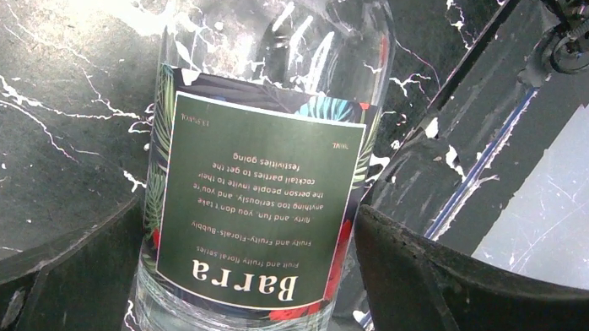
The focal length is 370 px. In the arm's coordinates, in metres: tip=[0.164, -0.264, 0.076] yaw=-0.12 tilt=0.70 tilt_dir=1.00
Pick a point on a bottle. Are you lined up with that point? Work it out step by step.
Bottle: pixel (278, 49)
Spot straight below the gripper: (246, 208)
Gap right in the picture ≈ -0.004 m
Gap up in the picture ≈ 0.060 m
Picture right, in the arm's axes = (cos(yaw), sin(yaw)) = (cos(-0.12), sin(-0.12)) = (0.993, -0.120)
Picture up, in the arm's axes = (-sin(yaw), cos(yaw)) = (0.120, 0.993)
Move = gap right · picture right + gap up · picture up = -0.004 · (0.993, -0.120) + 0.060 · (0.120, 0.993) = (0.003, 0.060) m
New position = tip + move = (0.164, -0.264) + (0.003, 0.060) = (0.167, -0.204) m
Distance to move = √(0.003² + 0.060²) = 0.060 m
Lined up (within 0.02 m)? 0.060 ≥ 0.02, so no
